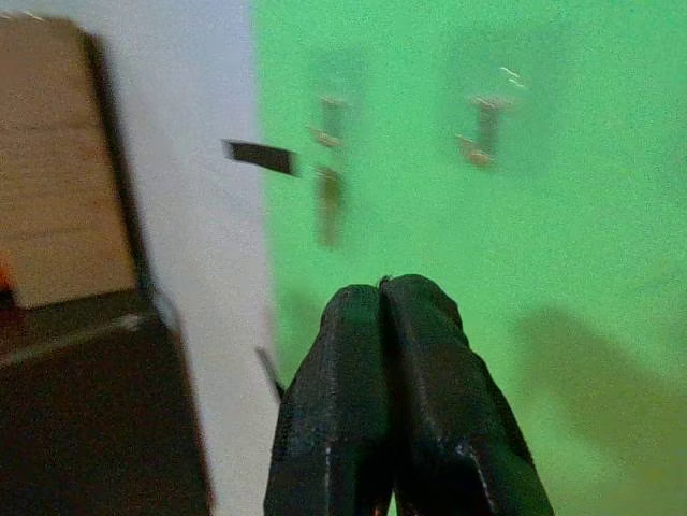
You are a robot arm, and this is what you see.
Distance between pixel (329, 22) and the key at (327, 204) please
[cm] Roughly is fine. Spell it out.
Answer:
ten centimetres
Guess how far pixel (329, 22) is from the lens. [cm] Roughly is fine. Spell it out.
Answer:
twenty-three centimetres
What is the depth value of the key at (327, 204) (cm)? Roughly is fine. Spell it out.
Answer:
twenty-seven centimetres
